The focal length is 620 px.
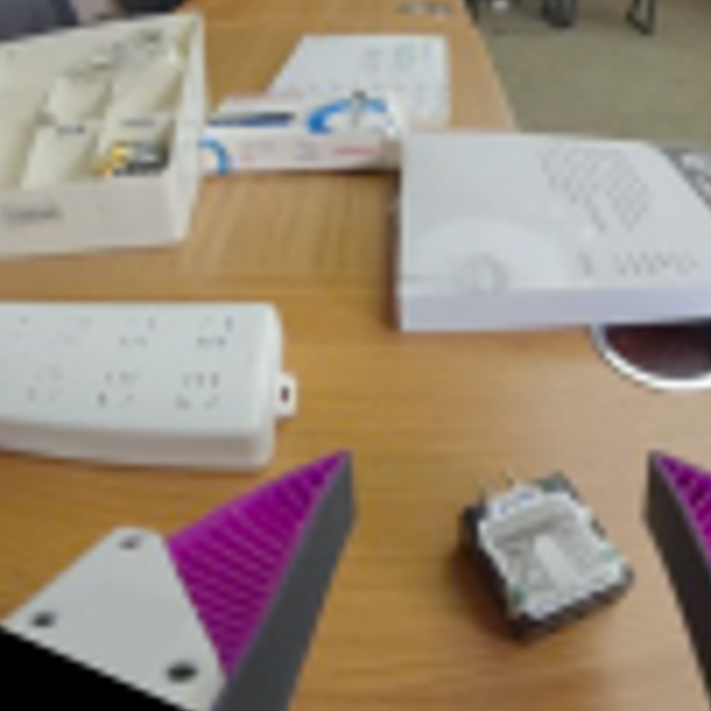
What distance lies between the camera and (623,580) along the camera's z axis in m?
0.199

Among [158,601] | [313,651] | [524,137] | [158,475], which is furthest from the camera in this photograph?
[524,137]

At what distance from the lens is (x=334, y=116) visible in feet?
1.517

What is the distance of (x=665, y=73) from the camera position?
107.53 inches

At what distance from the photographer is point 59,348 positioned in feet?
0.966

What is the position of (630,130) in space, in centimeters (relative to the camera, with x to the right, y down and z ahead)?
(109.9, -90.3, 220.0)

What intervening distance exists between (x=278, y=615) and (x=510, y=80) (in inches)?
115.23

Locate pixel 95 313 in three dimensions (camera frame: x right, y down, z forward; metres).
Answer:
(-0.143, -0.016, 0.313)

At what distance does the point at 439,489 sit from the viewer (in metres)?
0.262

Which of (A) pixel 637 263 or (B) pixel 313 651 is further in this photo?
(A) pixel 637 263

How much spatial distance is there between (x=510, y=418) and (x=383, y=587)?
0.341 feet

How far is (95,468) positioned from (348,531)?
17.5cm

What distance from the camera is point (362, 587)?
23.1cm

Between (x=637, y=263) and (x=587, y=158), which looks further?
(x=587, y=158)

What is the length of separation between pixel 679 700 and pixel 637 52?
3.683 metres

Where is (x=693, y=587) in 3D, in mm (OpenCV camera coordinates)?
(62, 49, 102)

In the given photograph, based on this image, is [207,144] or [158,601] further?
[207,144]

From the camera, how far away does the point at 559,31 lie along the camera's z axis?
10.702 feet

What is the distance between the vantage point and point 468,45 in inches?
27.36

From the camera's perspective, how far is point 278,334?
12.27 inches

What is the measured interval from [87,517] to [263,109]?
358 mm

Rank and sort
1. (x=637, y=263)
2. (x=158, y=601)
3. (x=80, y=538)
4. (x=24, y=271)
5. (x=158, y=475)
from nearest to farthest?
(x=158, y=601) < (x=80, y=538) < (x=158, y=475) < (x=637, y=263) < (x=24, y=271)

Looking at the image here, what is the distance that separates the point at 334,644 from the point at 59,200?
321 millimetres
